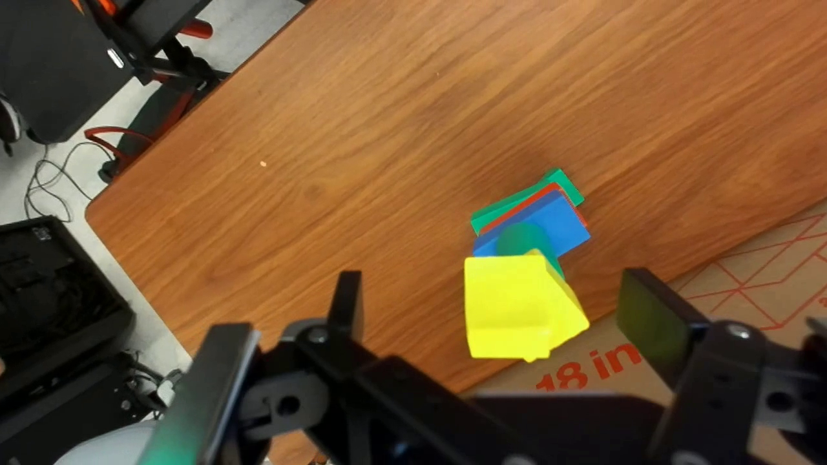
To grasp the separate yellow block, what opening width is needed?
[a] 4 cm [b] 7 cm
a
